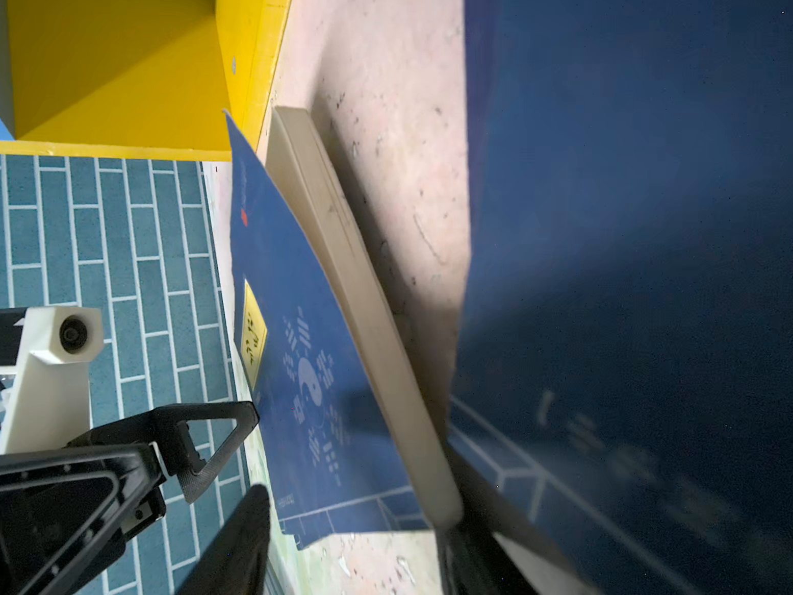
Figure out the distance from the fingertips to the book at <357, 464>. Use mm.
~10mm
